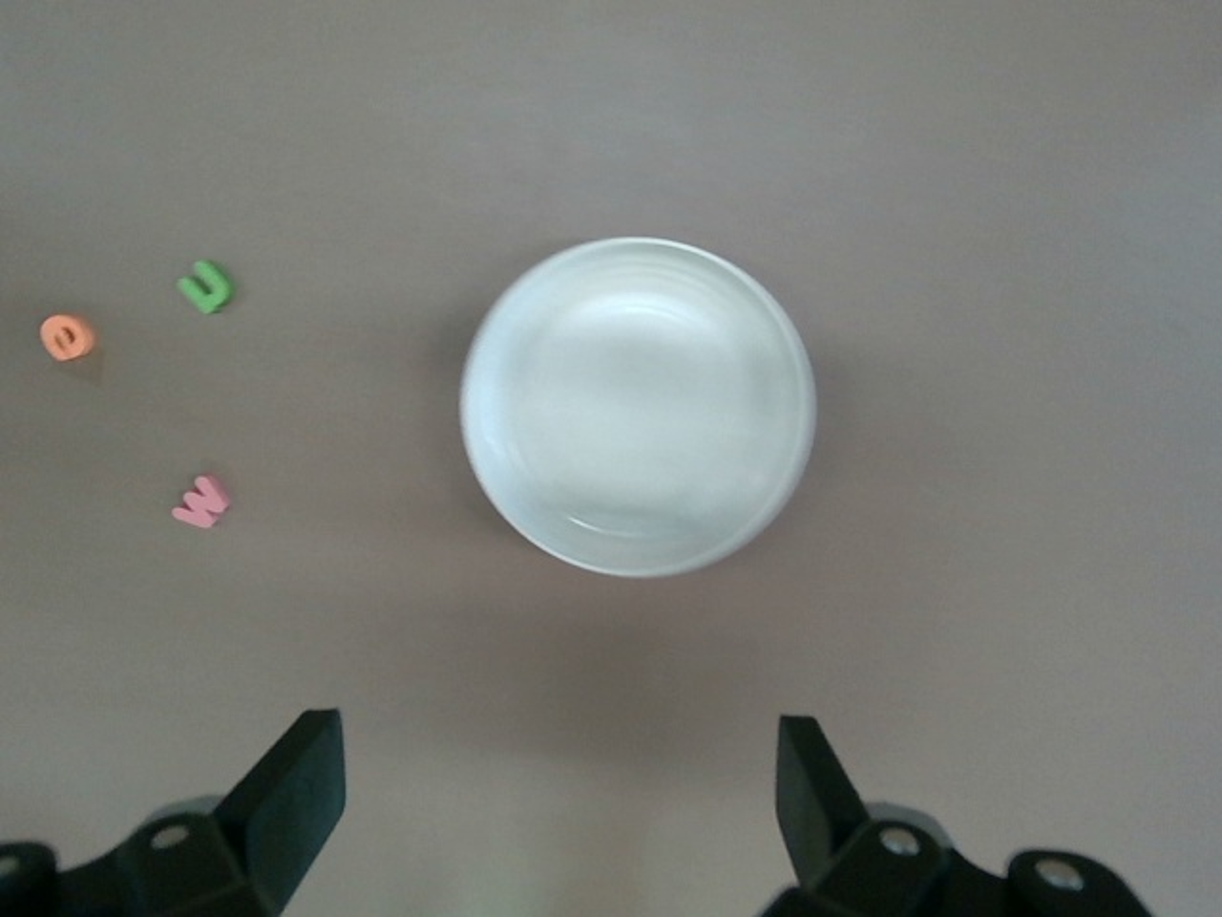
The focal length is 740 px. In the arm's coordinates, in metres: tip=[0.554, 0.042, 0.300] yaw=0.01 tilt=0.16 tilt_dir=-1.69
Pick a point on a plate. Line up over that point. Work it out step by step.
Plate: at (638, 383)
Going straight down, the gripper lands at: (601, 429)
Gap right in the image ≈ 0.022 m
Gap up in the image ≈ 0.028 m
Image right, in the arm's axes = (cos(yaw), sin(yaw)) = (cos(0.01), sin(0.01)) = (1.000, 0.010)
Image up, in the arm's axes = (-sin(yaw), cos(yaw)) = (-0.010, 1.000)
Move = gap right × image right + gap up × image up = 0.022 × (1.000, 0.010) + 0.028 × (-0.010, 1.000) = (0.022, 0.028) m
Target = tip + move = (0.554, 0.042) + (0.022, 0.028) = (0.576, 0.070) m
Distance to move = √(0.022² + 0.028²) = 0.036 m
Lined up to begin with (within 0.02 m)? 0.036 ≥ 0.02, so no
